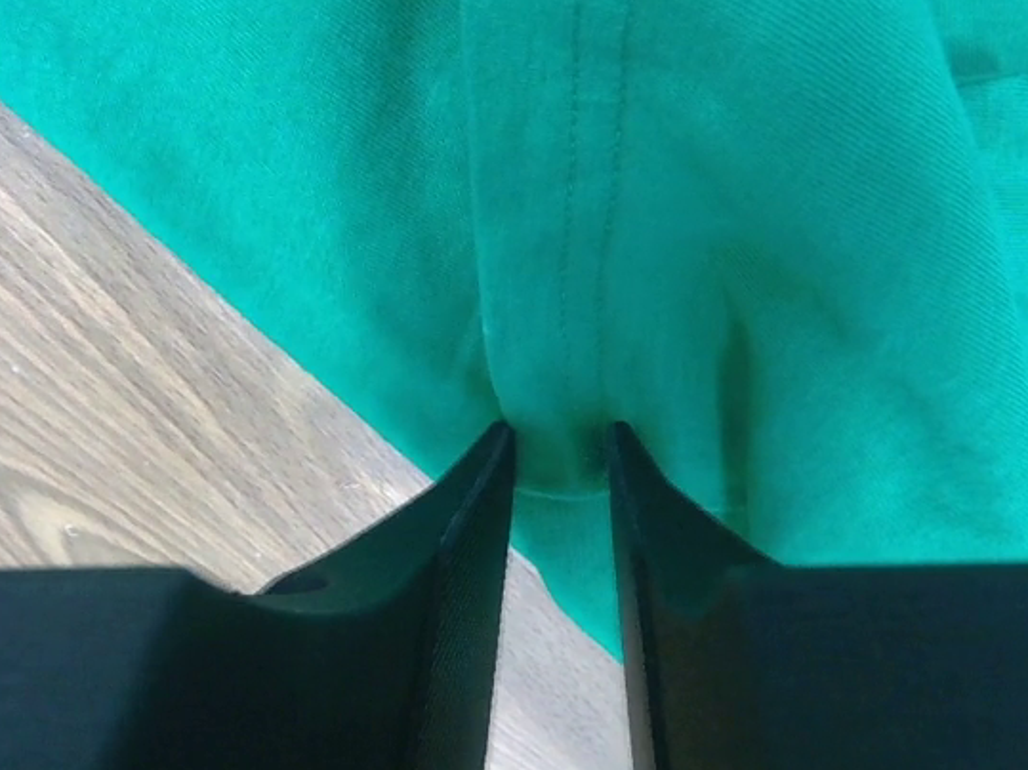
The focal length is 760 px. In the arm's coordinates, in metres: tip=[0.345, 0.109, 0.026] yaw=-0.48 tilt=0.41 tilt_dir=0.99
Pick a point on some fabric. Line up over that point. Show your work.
Fabric: pixel (796, 174)
Going straight down, the gripper lands at: (559, 438)
Gap right in the picture ≈ 0.035 m
Gap up in the picture ≈ 0.056 m
Picture right, in the arm's axes = (cos(yaw), sin(yaw)) = (cos(-0.48), sin(-0.48)) = (0.887, -0.462)
Picture up, in the arm's axes = (-sin(yaw), cos(yaw)) = (0.462, 0.887)
Move = gap right × picture right + gap up × picture up = 0.035 × (0.887, -0.462) + 0.056 × (0.462, 0.887) = (0.057, 0.034) m
Target = tip + move = (0.345, 0.109) + (0.057, 0.034) = (0.402, 0.143) m
Distance to move = √(0.057² + 0.034²) = 0.066 m
Lined up already (within 0.02 m)? 0.066 ≥ 0.02, so no
